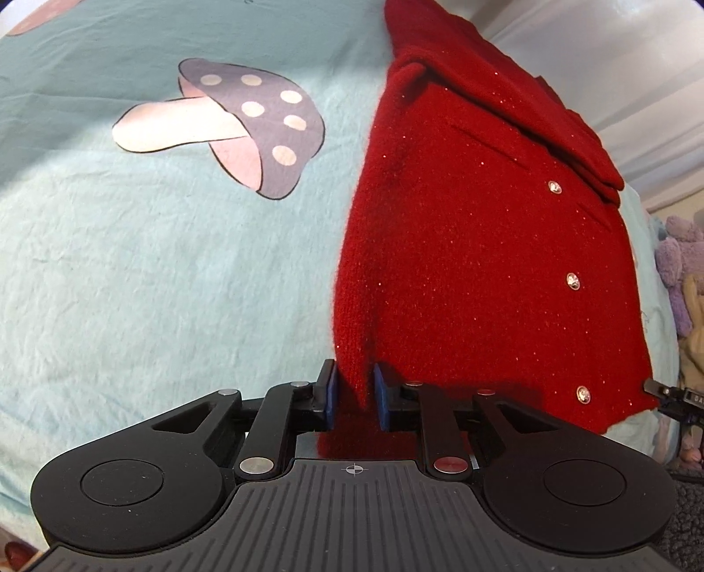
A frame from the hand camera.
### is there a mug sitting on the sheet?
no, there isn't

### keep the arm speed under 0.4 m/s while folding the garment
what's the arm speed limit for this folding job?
0.4 m/s

### What's the z-distance of the spot at (115, 161) from the camera (cm)? Tell me briefly.
The camera is 13.8 centimetres from the spot at (115, 161).

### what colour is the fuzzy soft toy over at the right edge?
purple

### Need the farther of the red knitted cardigan near (476, 245) and the light teal bedsheet near (131, 281) from the camera. Tell me briefly.
That would be the red knitted cardigan.

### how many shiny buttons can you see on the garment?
three

### need distance the spot at (625, 207) to the red knitted cardigan near (476, 245)
Give it in cm. Tell me briefly.
~54.0 centimetres

